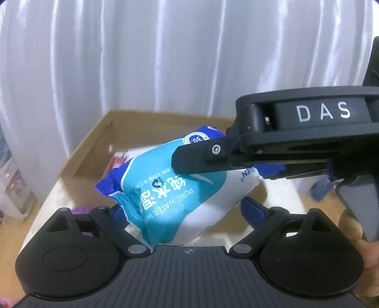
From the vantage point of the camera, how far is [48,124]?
0.452 metres

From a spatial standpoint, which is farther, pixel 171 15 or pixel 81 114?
pixel 81 114

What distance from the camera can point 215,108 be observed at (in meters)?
0.552

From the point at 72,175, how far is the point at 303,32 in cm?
68.6

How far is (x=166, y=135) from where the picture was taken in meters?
0.414

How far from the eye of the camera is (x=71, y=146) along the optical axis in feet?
1.717

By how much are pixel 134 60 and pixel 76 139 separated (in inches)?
12.98

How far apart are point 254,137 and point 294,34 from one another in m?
0.558

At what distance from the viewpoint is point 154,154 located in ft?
0.417

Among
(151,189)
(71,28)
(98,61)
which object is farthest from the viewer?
(98,61)

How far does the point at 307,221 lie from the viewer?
69mm

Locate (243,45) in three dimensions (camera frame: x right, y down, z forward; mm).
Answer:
(157, -312, 431)

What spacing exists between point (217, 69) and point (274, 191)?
37.0 centimetres

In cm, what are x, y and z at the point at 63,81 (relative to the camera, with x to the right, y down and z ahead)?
(-37.2, -21.3, 40.0)

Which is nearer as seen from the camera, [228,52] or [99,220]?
[99,220]

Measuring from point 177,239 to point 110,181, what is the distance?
67mm

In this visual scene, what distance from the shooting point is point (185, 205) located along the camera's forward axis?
0.116 metres

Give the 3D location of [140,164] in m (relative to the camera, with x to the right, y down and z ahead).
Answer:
(-0.035, 0.008, 0.125)

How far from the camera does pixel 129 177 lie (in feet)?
0.401

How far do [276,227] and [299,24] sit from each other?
59.6 centimetres

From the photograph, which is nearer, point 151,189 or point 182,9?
point 151,189

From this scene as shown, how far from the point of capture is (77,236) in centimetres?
5.9

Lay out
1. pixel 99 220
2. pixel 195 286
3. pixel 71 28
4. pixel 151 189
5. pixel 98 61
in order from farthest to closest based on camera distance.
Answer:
pixel 98 61
pixel 71 28
pixel 151 189
pixel 99 220
pixel 195 286
